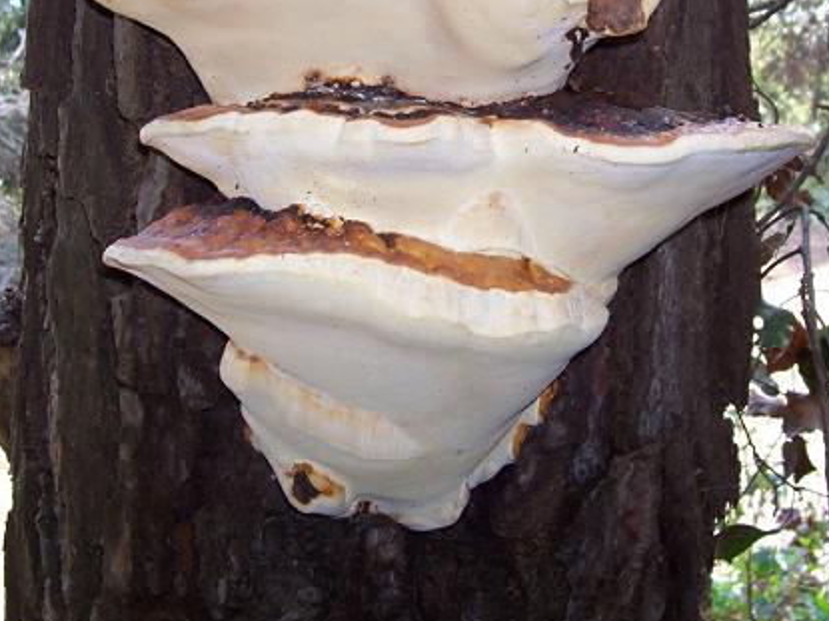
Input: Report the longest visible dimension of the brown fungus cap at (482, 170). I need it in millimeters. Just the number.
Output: 268
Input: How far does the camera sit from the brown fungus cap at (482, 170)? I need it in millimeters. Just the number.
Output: 609
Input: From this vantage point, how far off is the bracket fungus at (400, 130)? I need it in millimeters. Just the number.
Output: 582
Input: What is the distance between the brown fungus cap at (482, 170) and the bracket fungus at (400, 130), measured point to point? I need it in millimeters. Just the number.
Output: 44
